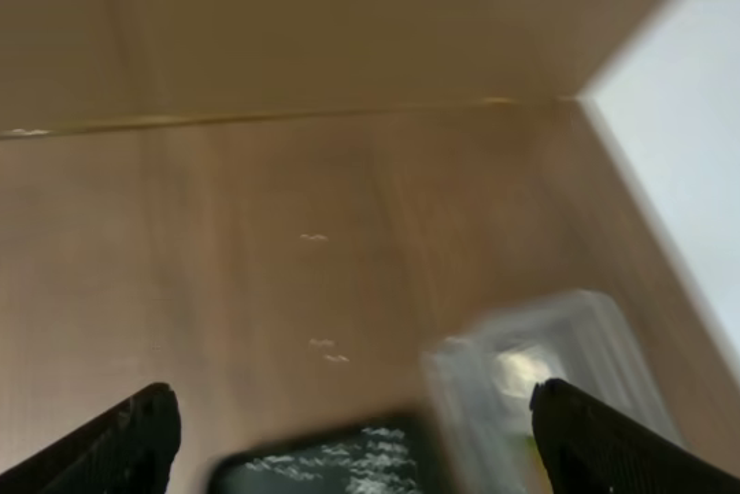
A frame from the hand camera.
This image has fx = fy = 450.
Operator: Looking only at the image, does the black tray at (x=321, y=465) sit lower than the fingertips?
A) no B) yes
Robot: B
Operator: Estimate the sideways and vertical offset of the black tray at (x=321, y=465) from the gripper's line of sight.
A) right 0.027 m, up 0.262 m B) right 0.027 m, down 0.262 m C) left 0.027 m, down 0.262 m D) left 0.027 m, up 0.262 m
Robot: C
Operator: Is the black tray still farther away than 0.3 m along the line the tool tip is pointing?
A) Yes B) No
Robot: B
